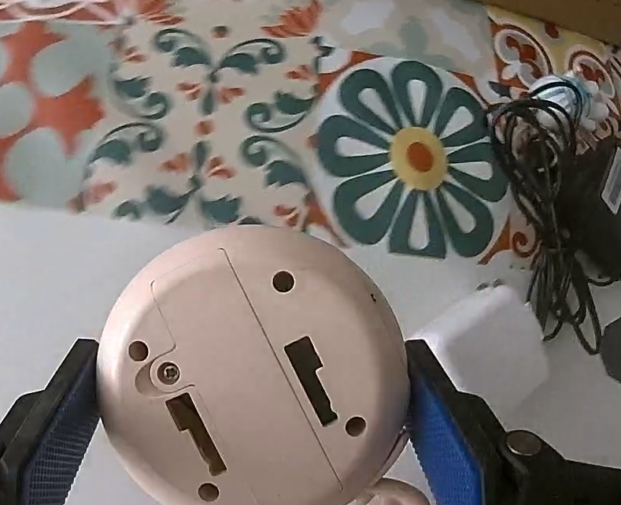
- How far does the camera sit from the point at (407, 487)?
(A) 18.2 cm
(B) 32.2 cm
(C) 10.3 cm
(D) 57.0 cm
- C
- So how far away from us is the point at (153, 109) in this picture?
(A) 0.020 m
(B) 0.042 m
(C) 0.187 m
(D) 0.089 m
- C
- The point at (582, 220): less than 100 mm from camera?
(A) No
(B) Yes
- A
